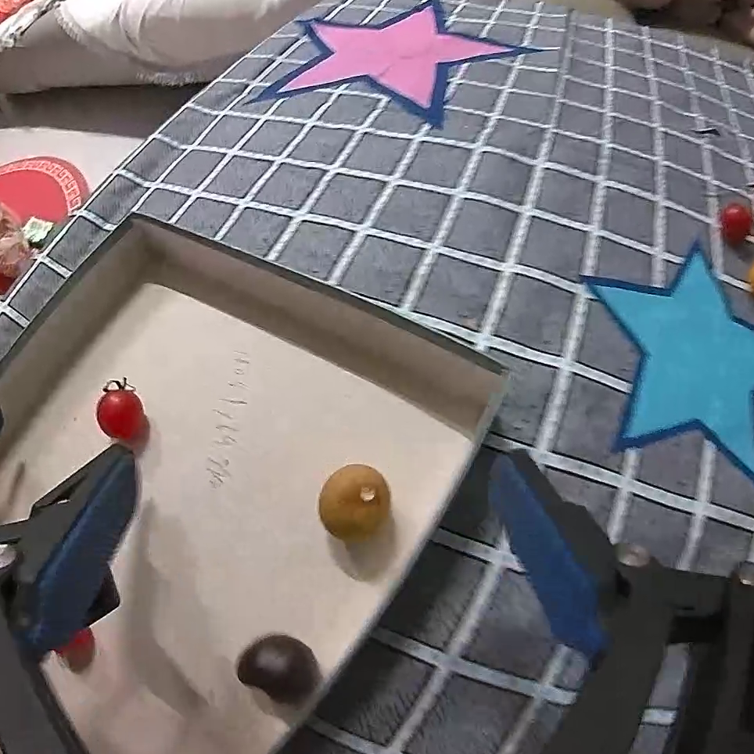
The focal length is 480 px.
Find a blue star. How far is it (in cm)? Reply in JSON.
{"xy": [705, 365], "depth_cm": 16.8}
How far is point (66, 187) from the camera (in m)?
0.70
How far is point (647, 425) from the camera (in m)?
0.16
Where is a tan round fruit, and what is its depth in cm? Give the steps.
Position in the image: (353, 503)
Endpoints: (318, 502), (389, 502)
Size in the image = 389 - 318 = 71 px
Actual size ≈ 2.4 cm
Distance = focal length × actual size / size in the image = 480 × 2.4 / 71 = 16.2 cm
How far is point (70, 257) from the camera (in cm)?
28.8
